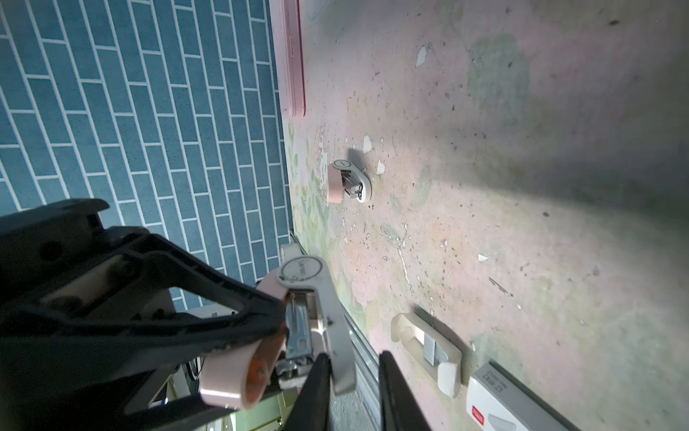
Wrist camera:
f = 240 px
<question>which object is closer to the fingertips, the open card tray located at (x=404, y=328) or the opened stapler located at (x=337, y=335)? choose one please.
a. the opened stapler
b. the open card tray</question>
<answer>a. the opened stapler</answer>
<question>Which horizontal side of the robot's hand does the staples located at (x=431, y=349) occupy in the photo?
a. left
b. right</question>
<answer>b. right</answer>
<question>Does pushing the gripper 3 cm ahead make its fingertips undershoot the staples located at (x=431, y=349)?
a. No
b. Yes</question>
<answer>b. Yes</answer>
